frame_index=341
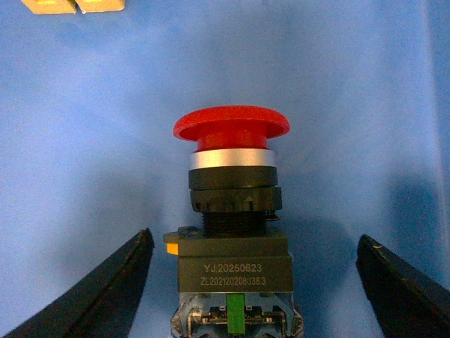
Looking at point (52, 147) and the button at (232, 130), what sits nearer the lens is the button at (232, 130).
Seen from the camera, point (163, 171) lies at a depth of 11.3 cm.
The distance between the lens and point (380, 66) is 11.4 cm.
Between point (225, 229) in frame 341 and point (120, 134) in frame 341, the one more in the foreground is point (225, 229) in frame 341.
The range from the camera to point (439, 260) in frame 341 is 10.1 cm.
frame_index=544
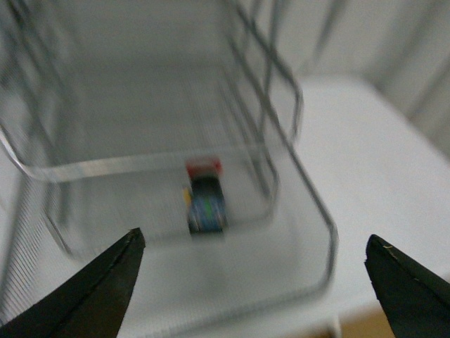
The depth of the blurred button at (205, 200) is 27.4 cm.
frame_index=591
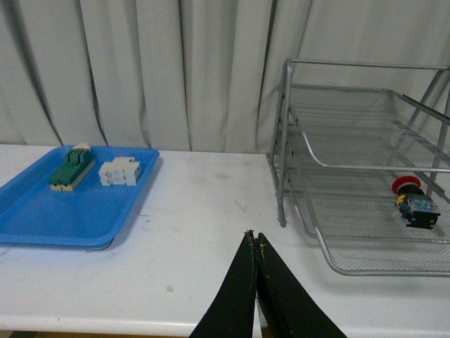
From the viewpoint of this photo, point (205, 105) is 66.1 cm away.
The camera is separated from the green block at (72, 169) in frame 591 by 59.0 cm.
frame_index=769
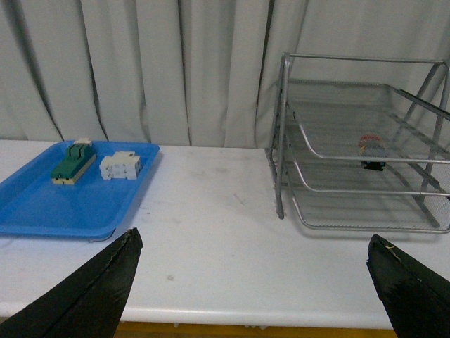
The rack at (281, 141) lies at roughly 50.7 cm from the camera.
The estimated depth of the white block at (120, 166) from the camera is 59.3 cm.
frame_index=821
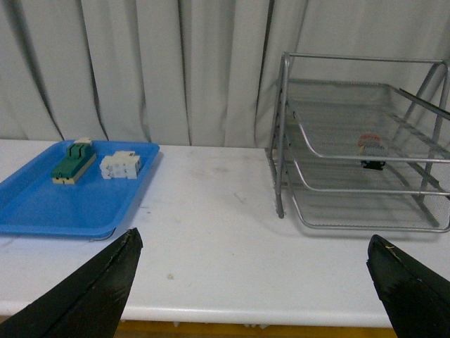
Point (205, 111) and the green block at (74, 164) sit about 31.8 cm from each other.
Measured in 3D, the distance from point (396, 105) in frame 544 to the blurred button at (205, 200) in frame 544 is 60.8 cm.
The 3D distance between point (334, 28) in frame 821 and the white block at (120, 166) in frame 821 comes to 53.3 cm.
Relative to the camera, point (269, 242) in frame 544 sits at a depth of 37.2 cm.
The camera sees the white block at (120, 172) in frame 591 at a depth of 58.6 cm.
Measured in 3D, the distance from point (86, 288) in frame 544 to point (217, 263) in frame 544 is 29.1 cm.
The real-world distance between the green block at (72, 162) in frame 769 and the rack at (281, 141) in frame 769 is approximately 44.5 cm.
